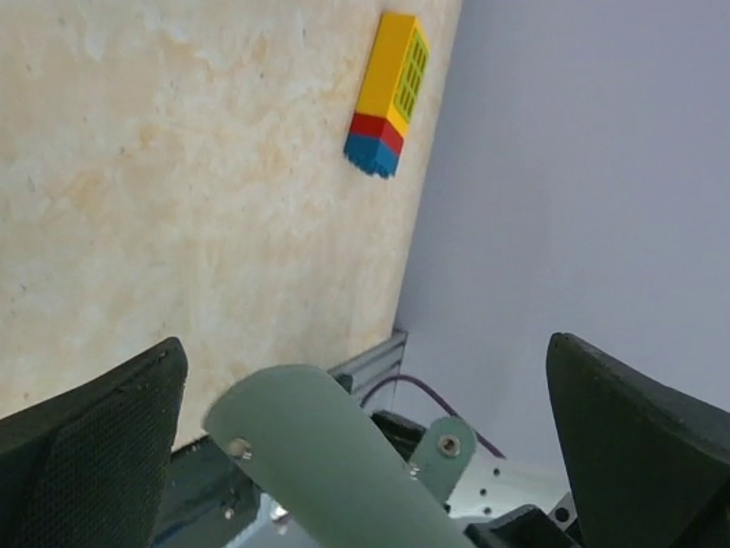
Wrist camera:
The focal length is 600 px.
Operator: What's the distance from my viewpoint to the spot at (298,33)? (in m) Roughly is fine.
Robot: 0.43 meters
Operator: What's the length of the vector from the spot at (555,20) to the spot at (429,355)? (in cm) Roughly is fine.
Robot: 48 centimeters
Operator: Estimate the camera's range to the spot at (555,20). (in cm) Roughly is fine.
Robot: 76 centimeters
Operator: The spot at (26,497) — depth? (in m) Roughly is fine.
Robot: 0.08 meters
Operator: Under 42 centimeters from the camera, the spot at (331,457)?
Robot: yes
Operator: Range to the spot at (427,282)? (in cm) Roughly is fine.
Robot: 86 centimeters
